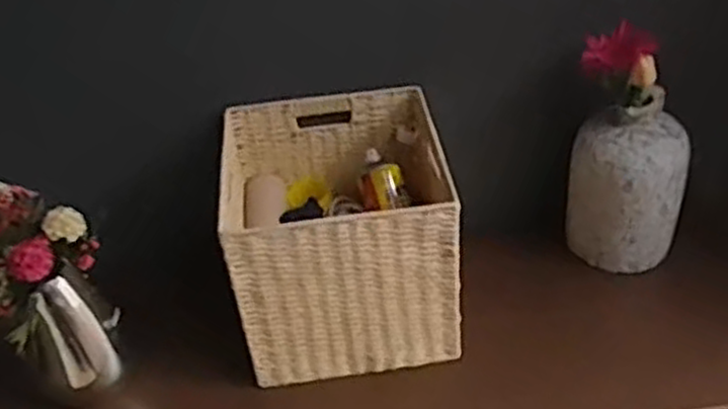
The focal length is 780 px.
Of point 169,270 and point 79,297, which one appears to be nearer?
point 79,297

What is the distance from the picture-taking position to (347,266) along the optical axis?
0.974 m

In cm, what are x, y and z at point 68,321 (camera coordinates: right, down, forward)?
(-38.3, 15.2, 101.4)

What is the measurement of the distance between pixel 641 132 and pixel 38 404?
1.008m

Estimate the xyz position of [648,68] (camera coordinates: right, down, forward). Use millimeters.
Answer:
(379, -181, 1027)

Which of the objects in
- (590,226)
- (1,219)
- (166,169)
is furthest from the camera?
(590,226)

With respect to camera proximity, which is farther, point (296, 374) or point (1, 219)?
point (296, 374)

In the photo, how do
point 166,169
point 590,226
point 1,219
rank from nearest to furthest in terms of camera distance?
point 1,219, point 166,169, point 590,226

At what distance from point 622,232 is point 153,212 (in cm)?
68.6

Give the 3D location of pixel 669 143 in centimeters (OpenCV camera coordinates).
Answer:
(43.6, -8.7, 109.9)

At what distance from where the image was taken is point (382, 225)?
3.077 ft

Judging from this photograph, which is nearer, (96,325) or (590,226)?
(96,325)

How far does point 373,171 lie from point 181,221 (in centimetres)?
28.8

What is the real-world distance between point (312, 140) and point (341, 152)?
49mm

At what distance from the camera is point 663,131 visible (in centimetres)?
110.8

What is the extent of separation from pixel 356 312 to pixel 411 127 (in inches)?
12.23

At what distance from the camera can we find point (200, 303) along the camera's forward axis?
47.39 inches

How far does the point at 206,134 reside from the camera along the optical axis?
1.093 m

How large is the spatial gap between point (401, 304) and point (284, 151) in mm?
319

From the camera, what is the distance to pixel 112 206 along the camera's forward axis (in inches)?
41.48

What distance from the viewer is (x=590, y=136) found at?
3.725 feet

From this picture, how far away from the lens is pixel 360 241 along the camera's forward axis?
3.104 ft

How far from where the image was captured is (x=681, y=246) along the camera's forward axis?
1323mm
